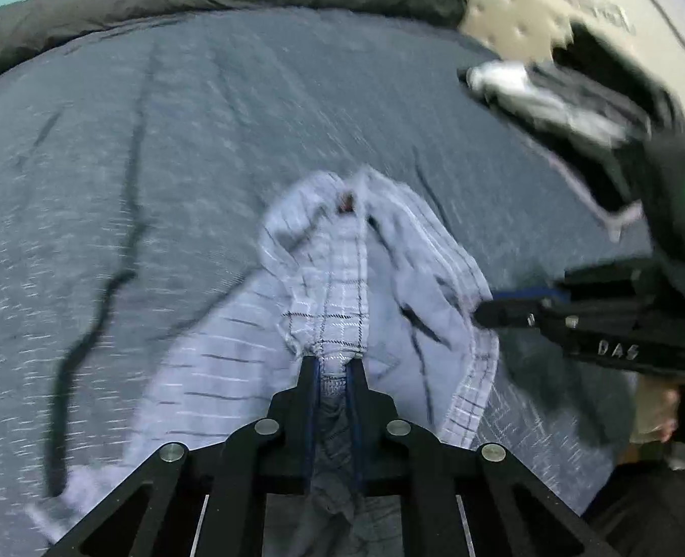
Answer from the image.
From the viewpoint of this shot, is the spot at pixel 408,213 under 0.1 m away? No
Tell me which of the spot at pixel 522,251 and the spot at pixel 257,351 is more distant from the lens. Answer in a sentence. I think the spot at pixel 522,251.
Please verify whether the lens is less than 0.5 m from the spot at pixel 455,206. Yes
